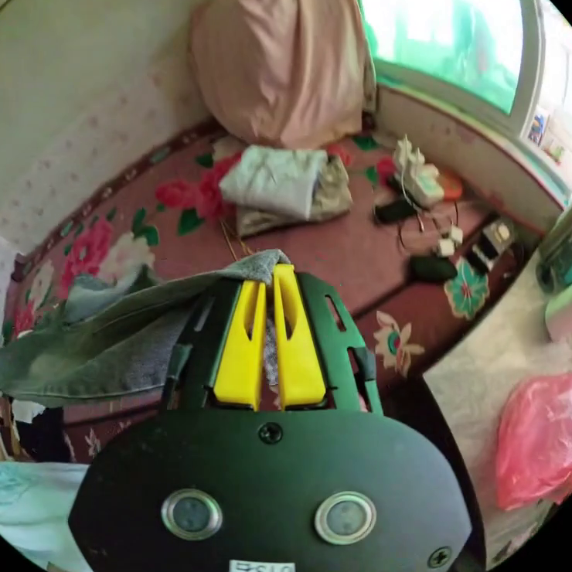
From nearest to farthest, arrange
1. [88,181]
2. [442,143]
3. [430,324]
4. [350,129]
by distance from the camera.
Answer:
[430,324] → [442,143] → [350,129] → [88,181]

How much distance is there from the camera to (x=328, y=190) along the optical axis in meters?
0.73

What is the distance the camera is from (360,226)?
741mm

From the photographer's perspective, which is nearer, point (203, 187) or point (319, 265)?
point (319, 265)

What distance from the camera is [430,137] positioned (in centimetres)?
75.7

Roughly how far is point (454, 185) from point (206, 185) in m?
1.22

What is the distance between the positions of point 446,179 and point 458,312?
611 mm

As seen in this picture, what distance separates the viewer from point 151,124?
51.10 inches

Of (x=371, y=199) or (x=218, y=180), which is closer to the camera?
(x=371, y=199)

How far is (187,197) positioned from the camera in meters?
1.02

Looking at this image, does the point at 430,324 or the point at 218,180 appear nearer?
the point at 430,324

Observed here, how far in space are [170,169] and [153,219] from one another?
0.50 meters

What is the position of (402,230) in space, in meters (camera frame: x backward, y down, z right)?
(-0.702, -0.190, 0.421)

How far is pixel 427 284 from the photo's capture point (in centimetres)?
61.1

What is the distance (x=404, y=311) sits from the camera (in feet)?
1.95

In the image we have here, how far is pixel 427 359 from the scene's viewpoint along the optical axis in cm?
53.0

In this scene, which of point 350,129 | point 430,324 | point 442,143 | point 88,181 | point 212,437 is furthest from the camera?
point 88,181

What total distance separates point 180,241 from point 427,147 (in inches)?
50.46

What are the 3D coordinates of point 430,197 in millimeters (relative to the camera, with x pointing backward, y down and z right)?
(-640, -302, 523)

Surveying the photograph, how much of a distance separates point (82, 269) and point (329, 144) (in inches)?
64.23

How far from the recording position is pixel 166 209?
3.322ft

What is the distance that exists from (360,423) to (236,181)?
799 millimetres

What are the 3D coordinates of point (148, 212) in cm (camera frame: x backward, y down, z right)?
(-103.7, -41.4, -78.5)
